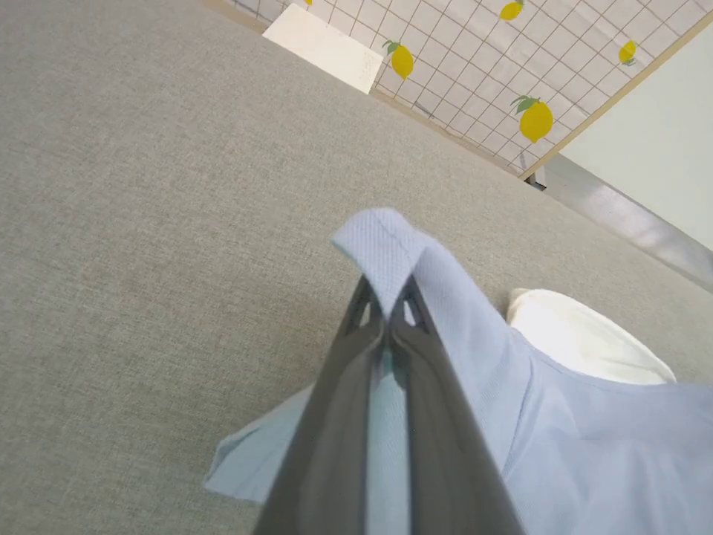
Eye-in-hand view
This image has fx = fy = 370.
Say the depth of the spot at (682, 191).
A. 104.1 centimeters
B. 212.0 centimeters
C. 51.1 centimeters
A. 104.1 centimeters
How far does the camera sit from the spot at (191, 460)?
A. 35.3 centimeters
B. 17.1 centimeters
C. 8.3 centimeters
B. 17.1 centimeters
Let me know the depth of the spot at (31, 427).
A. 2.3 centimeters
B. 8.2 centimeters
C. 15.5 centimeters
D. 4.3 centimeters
C. 15.5 centimeters
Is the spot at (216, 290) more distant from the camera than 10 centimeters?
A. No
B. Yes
B. Yes
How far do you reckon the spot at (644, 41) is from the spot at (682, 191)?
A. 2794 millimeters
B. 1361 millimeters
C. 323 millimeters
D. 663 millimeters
D. 663 millimeters
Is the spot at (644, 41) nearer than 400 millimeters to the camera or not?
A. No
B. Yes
A. No
